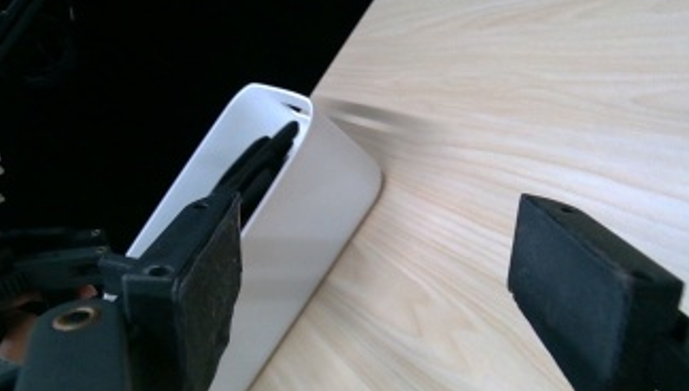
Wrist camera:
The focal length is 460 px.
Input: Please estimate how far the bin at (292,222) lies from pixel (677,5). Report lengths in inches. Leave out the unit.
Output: 11.2
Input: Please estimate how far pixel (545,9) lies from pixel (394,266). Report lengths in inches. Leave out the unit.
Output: 9.2
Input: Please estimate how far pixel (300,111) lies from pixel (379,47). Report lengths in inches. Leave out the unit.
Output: 5.5
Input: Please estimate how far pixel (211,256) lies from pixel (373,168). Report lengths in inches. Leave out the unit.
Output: 12.2
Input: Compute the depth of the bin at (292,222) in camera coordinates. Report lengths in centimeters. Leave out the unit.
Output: 34.4
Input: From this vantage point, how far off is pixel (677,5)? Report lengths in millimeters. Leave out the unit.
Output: 284
